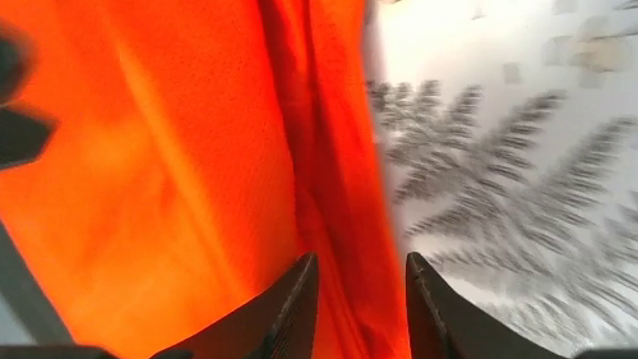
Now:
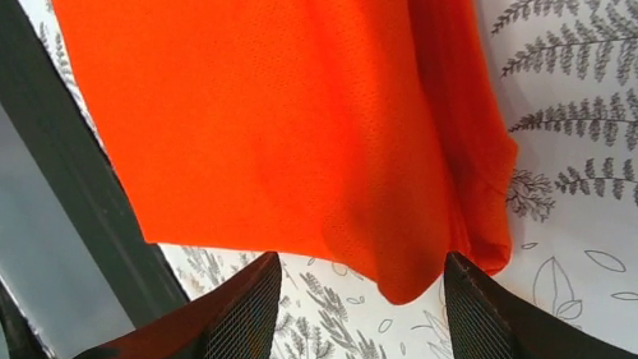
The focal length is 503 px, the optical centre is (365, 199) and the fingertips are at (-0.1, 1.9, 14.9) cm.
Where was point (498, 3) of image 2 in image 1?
[408, 217]
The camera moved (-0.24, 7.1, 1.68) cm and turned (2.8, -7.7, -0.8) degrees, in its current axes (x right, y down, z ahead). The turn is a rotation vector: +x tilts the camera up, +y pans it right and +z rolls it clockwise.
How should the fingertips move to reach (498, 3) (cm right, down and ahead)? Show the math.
In image 1: (408, 217)
Lens distortion: small
Corrected for the turn = (408, 217) rotated by (-2.8, 7.7, 0.8) degrees = (477, 243)
Parallax in y = 243 − 3 = 240 px
Pixels from centre = 243 − 199 = 44 px
Depth = (focal length × move down − pixels from centre × move ahead) / parallax = (503 × 7.1 − 44 × 1.68) / 240 = (3571.3 − 73.92) / 240 = 3497.38 / 240 = 14.6 cm
Right of the camera = (x − centre x) × depth / focal length = (498 − 365) × 14.6 / 503 = 3.9 cm
Down from the camera = (y − centre y) × depth / focal length = (3 − 199) × 14.6 / 503 = -5.7 cm
From the fingertips = (right, down, depth) − fingertips = (3.9, -5.7, 14.6) − (-0.1, 1.9, 14.9) = (4.0, -7.6, -0.3) cm
Between the fingers? no
